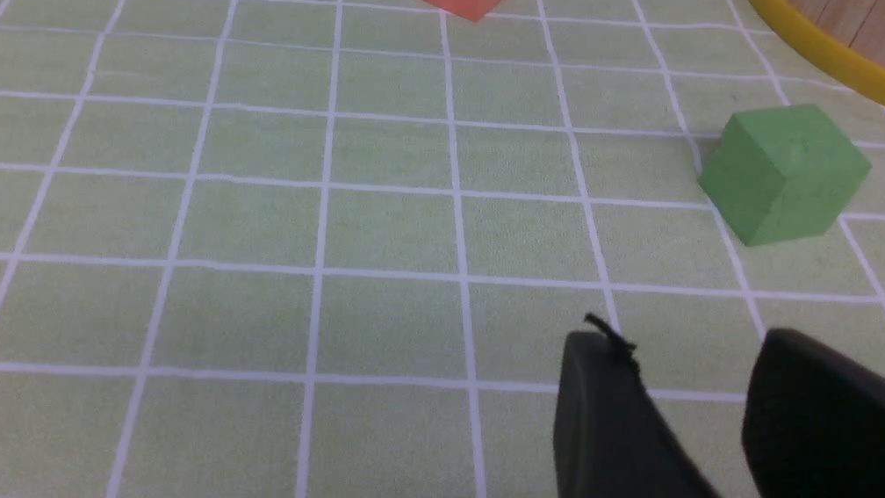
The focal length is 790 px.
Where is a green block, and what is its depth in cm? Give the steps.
Position in the image: (785, 171)
Edge pixels: (730, 120), (829, 226)
Size in the image = sqrt((829 - 730)^2 + (226 - 120)^2) = 145 px
Physical size ≈ 5.2 cm
Depth = focal length * physical size / size in the image = 790 * 5.2 / 145 = 28.3 cm
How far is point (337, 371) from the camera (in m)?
0.233
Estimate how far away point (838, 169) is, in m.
0.264
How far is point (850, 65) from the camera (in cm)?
35.2
